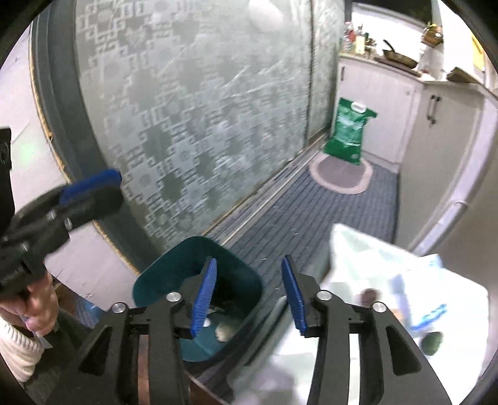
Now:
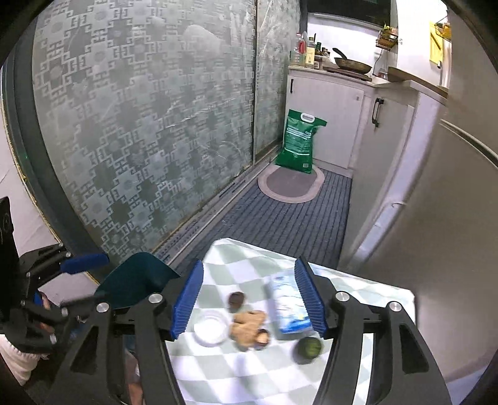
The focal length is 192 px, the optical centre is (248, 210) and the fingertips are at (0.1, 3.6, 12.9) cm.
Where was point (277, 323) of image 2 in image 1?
[409, 319]
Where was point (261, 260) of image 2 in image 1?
[384, 251]
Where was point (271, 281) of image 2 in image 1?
[400, 273]
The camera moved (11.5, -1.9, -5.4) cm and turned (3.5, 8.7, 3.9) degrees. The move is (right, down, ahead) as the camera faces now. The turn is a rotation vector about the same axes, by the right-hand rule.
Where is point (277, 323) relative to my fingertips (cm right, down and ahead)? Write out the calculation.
In image 1: (409, 319)
Lens distortion: too large to triangulate
Depth ~ 19.1 cm
Right of the camera ~ 3.3 cm
Down from the camera ~ 13.0 cm
From the fingertips = (right, down, depth) - fingertips = (3.3, 13.0, 19.1) - (0.1, 3.6, 12.9) = (3.2, 9.4, 6.2) cm
Would closing now pinch that exact spot? no
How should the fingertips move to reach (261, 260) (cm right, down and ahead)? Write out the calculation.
In image 1: (384, 251)
Lens distortion: too large to triangulate
Depth ~ 24.3 cm
Right of the camera ~ 1.7 cm
Down from the camera ~ 6.6 cm
From the fingertips = (right, down, depth) - fingertips = (1.7, 6.6, 24.3) - (0.1, 3.6, 12.9) = (1.6, 3.0, 11.4) cm
Would closing now pinch that exact spot? no
